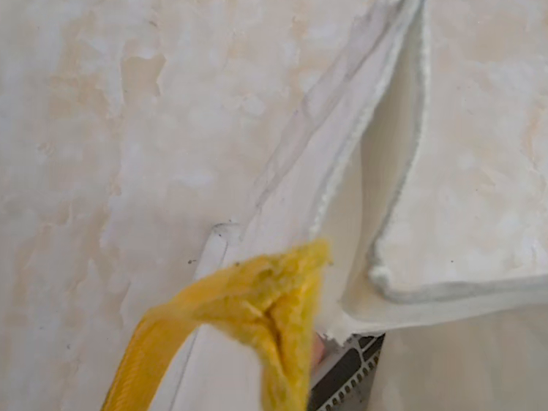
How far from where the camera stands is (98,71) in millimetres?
346

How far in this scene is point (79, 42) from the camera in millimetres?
350

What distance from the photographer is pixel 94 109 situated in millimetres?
336

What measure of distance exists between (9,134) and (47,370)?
142 mm

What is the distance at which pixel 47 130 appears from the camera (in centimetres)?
32.7

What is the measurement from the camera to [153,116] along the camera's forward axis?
342 mm

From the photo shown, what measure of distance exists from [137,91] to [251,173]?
3.68 inches

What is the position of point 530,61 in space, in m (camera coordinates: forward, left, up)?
(0.412, -0.212, 0.110)

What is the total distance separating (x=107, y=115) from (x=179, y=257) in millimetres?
103

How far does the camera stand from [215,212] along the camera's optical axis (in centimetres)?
32.7

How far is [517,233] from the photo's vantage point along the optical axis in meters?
0.360

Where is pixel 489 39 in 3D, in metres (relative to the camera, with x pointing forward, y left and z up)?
(0.411, -0.178, 0.127)

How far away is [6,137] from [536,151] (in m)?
0.381

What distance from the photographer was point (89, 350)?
28.8cm

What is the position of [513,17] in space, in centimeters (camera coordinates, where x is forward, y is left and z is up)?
(42.3, -20.2, 14.7)

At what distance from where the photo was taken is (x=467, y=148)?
0.375 meters

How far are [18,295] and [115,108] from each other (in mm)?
128
